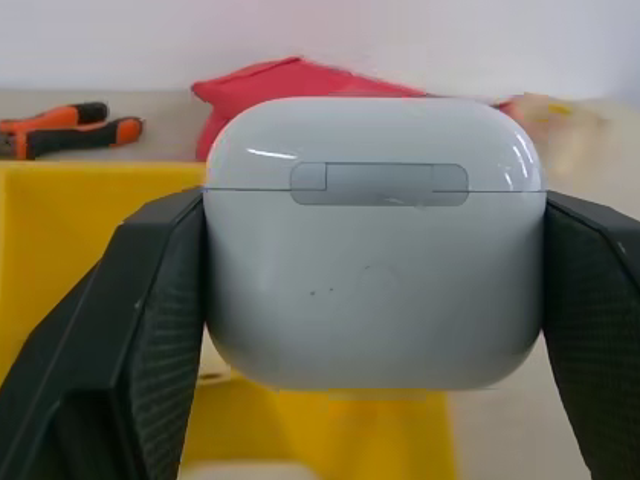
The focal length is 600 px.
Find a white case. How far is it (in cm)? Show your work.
Location: (374, 243)
Edge pixels: (210, 243), (541, 243)
Size in the image = 541 - 210 = 331 px
Physical size: about 4.9 cm
Distance = focal length * physical size / size in the image = 600 * 4.9 / 331 = 8.9 cm
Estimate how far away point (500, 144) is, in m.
0.09
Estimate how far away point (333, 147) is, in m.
0.09
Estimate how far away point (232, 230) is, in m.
0.09
